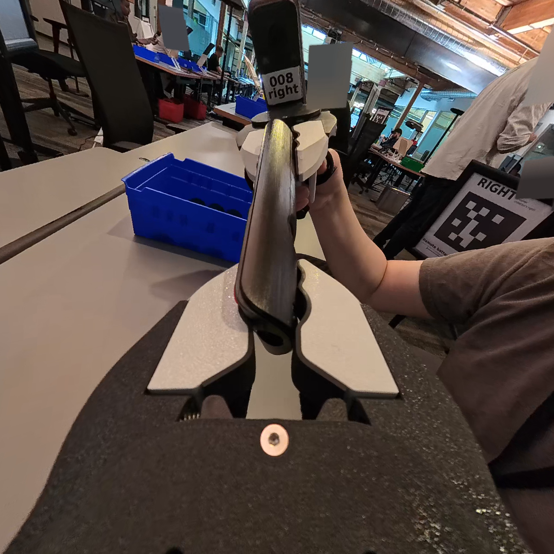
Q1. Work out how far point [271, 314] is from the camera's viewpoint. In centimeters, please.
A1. About 8 centimeters from the camera.

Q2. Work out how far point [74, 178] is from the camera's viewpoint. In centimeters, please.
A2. About 50 centimeters from the camera.

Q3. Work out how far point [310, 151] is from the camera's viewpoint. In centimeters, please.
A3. About 17 centimeters from the camera.

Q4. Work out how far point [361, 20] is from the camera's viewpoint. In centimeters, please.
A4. About 438 centimeters from the camera.

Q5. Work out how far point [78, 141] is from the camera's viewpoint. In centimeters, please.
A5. About 220 centimeters from the camera.

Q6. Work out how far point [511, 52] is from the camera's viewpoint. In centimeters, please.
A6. About 415 centimeters from the camera.

